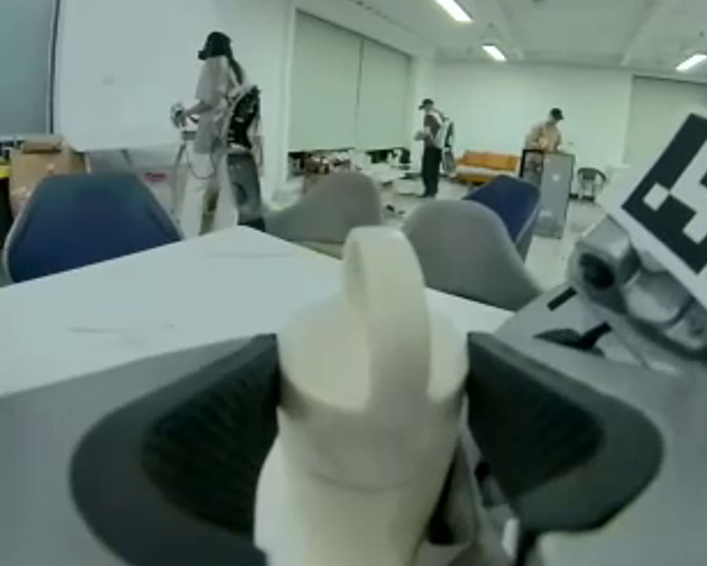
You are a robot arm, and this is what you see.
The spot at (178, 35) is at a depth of 90.4 in.
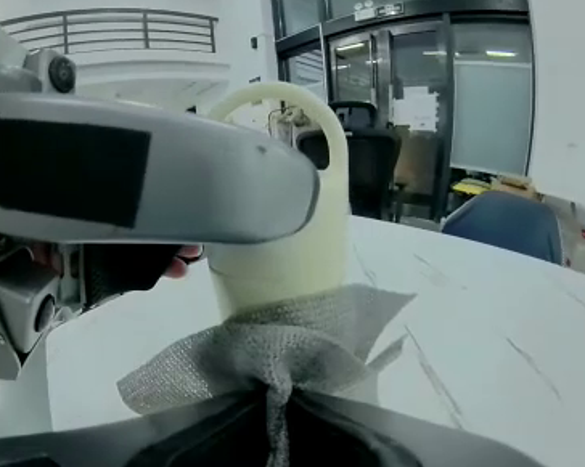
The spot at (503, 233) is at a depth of 26.7 in.
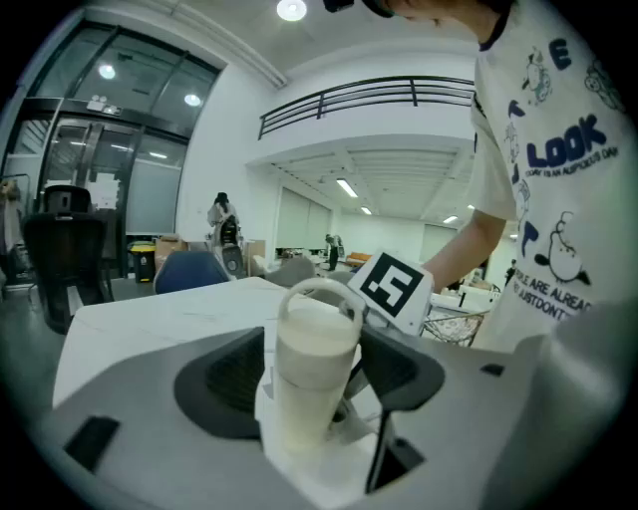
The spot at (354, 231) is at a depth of 231.9 in.
